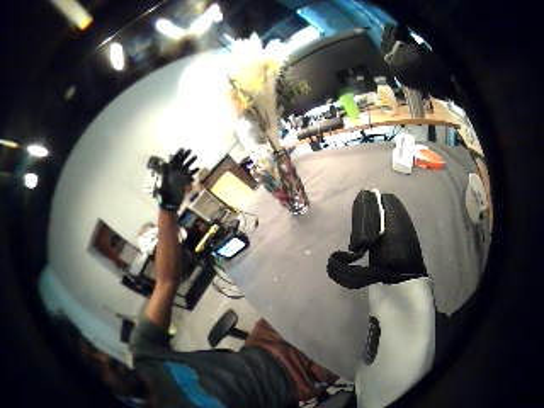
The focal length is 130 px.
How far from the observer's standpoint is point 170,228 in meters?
0.371
